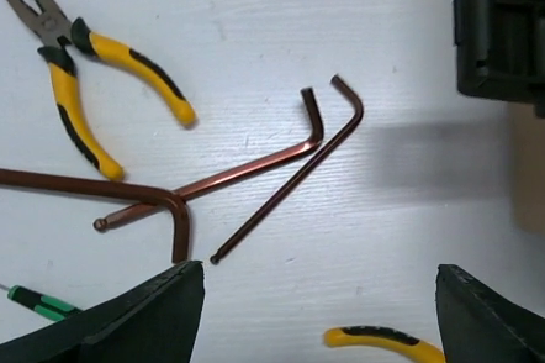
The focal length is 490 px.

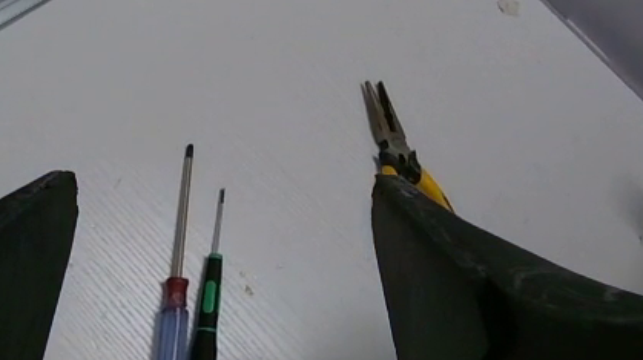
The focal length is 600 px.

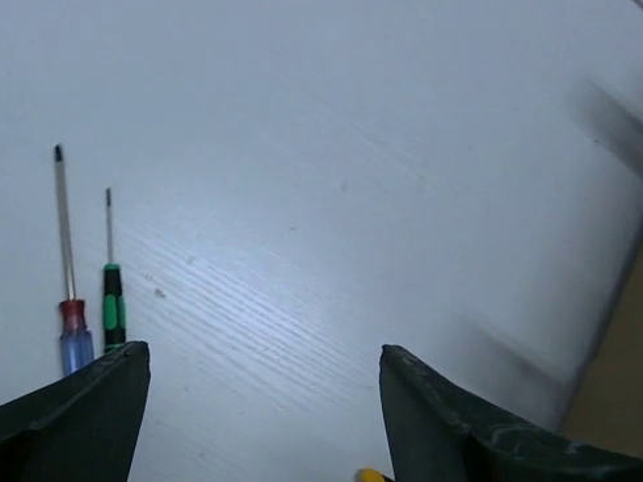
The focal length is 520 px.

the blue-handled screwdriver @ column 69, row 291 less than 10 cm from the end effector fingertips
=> no
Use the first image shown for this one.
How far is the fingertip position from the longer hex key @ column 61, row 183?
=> about 23.1 cm
